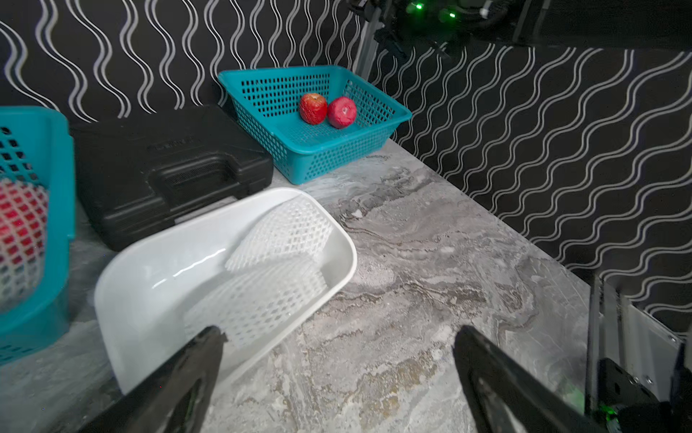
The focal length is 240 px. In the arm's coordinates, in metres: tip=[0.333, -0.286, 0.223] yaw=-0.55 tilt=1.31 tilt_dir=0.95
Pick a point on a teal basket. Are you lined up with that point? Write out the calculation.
Teal basket: at (308, 149)
Where the gripper would land if lowered straight down: (284, 429)
Gap right in the picture ~ -0.024 m, after correcting for the viewing angle (in raw pixels, the point is right of the landing spot)
Gap up in the picture ~ 0.290 m
Picture right, in the arm's axes = (cos(yaw), sin(yaw)) = (cos(-0.55), sin(-0.55)) = (0.853, -0.523)
Picture up, in the arm's axes = (-sin(yaw), cos(yaw)) = (0.523, 0.853)
Move = gap right * picture right + gap up * picture up = -0.024 * (0.853, -0.523) + 0.290 * (0.523, 0.853) = (0.131, 0.260) m
New position = tip + move = (0.333, -0.286) + (0.131, 0.260) = (0.464, -0.026) m
Distance to move = sqrt(0.131**2 + 0.260**2) = 0.291 m
Lined up (within 0.02 m)? 0.291 >= 0.02, so no
